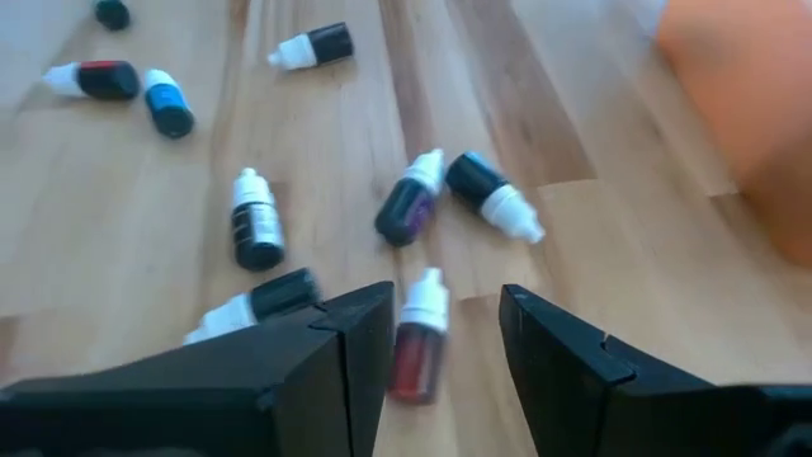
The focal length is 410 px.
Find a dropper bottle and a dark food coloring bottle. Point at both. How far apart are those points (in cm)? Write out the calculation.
Dropper bottle: at (424, 312), depth ~ 14.2 cm
Dark food coloring bottle: at (407, 208), depth ~ 16.7 cm
Offset in the image plane ~ 3.8 cm
Depth offset = 16.7 - 14.2 = 2.5 cm
Total distance = sqrt(offset in the image plane**2 + depth offset**2) = sqrt(3.8**2 + 2.5**2) = 4.5 cm
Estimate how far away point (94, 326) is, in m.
0.161
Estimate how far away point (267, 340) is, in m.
0.062
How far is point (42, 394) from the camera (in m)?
0.036
